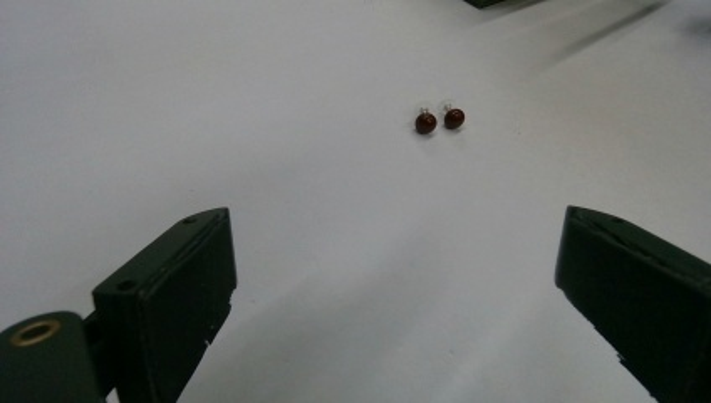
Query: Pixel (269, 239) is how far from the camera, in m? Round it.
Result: 0.14 metres
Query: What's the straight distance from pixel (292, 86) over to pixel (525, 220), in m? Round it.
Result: 0.14 metres
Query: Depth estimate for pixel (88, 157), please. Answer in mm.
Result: 155 millimetres
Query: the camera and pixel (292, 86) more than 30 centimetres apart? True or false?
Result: false
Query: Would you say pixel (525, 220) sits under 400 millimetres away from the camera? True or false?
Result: true
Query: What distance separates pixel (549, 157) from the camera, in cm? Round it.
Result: 20 centimetres
